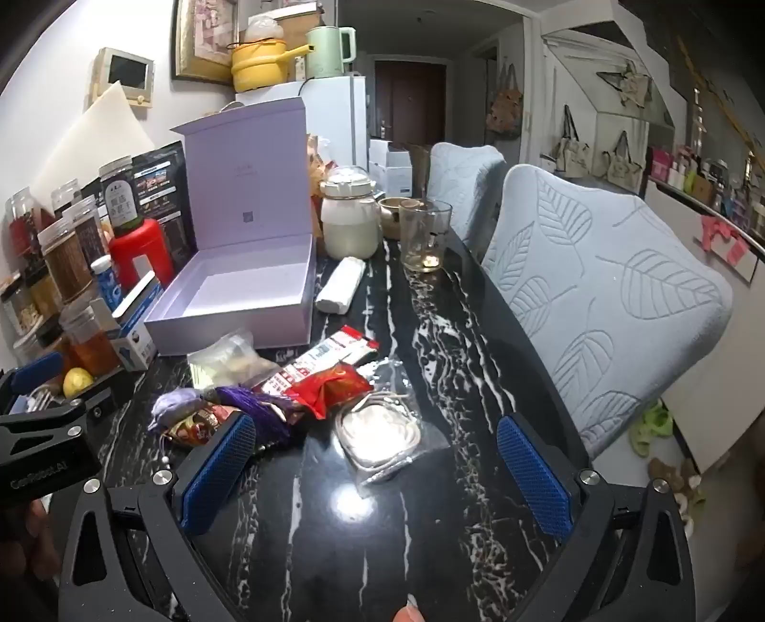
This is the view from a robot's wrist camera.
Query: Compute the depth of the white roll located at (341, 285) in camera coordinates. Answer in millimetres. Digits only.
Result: 415
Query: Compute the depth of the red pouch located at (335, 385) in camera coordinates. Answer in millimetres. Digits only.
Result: 253
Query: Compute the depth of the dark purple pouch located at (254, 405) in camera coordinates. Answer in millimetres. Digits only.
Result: 225
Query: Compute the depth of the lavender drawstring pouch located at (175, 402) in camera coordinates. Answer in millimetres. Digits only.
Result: 202
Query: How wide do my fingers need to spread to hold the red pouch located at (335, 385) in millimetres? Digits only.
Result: 33
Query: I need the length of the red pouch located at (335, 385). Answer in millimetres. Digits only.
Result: 58
